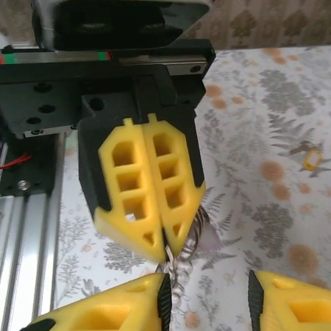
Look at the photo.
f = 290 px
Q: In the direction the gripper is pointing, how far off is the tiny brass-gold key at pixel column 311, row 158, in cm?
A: 38.1 cm
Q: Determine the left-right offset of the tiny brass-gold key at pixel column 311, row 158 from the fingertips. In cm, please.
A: Right 17.9 cm
